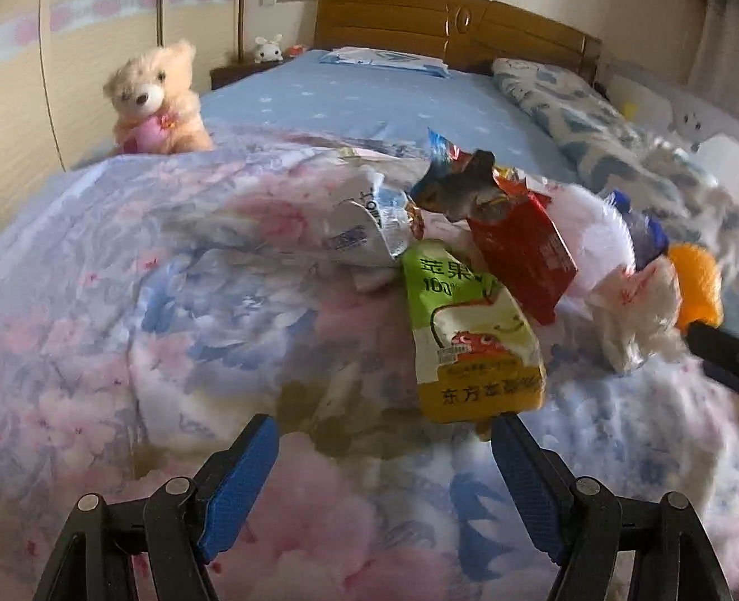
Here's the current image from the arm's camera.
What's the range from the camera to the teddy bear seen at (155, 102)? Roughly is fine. Maybe 0.34 m.
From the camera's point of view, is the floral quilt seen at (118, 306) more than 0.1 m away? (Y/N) Y
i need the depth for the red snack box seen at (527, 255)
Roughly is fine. About 0.19 m.
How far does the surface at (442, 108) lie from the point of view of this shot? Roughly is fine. It's 0.90 m away.
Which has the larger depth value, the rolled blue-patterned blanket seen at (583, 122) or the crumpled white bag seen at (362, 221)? That's the rolled blue-patterned blanket.
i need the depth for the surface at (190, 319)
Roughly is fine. It's about 0.18 m away.
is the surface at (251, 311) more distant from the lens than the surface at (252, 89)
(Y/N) N
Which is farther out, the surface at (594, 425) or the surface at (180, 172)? The surface at (180, 172), by depth.
